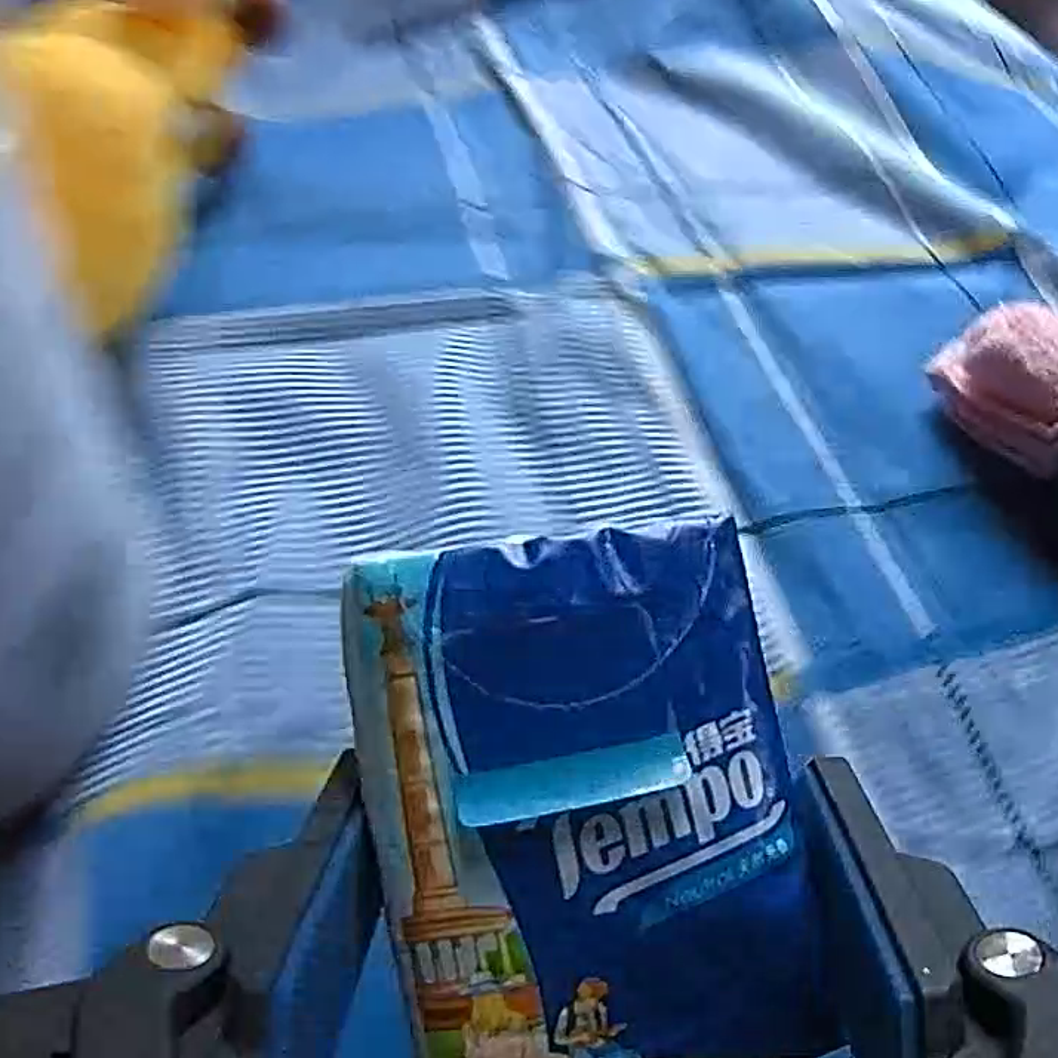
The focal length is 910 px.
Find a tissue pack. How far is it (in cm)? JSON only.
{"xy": [603, 932], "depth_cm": 9.0}
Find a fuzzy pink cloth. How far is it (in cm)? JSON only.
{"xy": [1024, 377], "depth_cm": 24.8}
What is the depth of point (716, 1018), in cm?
8.9
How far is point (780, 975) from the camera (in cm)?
9.2
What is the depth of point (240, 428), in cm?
24.2
